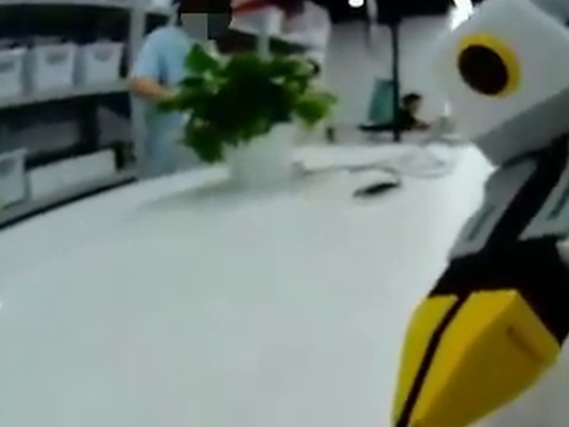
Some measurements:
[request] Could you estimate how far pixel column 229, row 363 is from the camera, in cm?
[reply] 22.2 cm
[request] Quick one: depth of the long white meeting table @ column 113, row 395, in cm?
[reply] 20.1 cm
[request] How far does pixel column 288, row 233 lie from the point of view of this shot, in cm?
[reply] 47.5 cm
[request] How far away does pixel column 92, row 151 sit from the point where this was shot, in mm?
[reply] 2682 mm
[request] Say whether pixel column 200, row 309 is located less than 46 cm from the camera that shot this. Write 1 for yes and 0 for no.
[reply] 1
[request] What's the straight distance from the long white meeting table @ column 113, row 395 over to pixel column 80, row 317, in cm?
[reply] 13.3 cm
